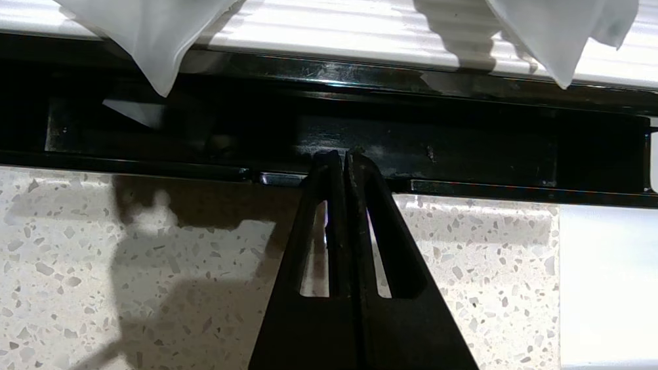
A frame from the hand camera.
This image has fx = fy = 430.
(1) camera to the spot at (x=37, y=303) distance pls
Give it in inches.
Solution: about 6.2 inches
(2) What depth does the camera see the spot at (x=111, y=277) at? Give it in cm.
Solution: about 16.2 centimetres
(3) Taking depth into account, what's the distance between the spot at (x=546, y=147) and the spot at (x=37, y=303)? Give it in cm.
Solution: about 20.9 centimetres
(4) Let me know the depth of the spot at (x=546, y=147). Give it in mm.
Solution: about 175 millimetres
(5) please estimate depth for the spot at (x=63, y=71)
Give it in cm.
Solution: about 10.7 centimetres
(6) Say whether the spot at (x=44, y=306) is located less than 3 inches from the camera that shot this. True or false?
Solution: false
